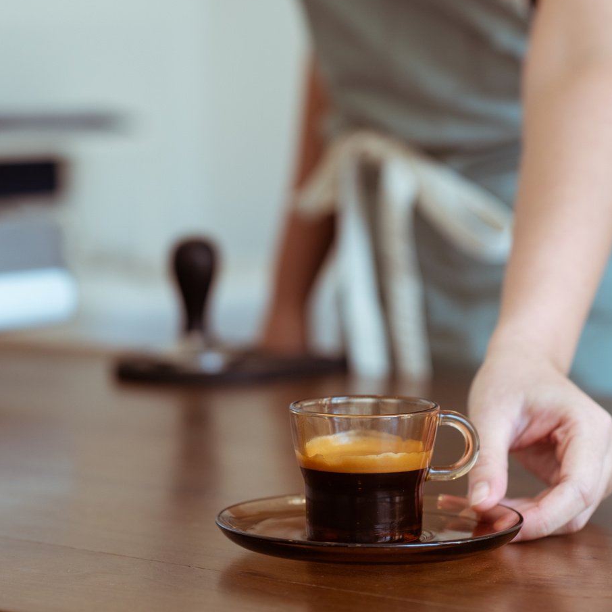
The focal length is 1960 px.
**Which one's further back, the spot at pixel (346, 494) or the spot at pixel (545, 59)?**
spot at pixel (545, 59)

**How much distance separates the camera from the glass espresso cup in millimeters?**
824

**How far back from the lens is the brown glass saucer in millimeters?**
815

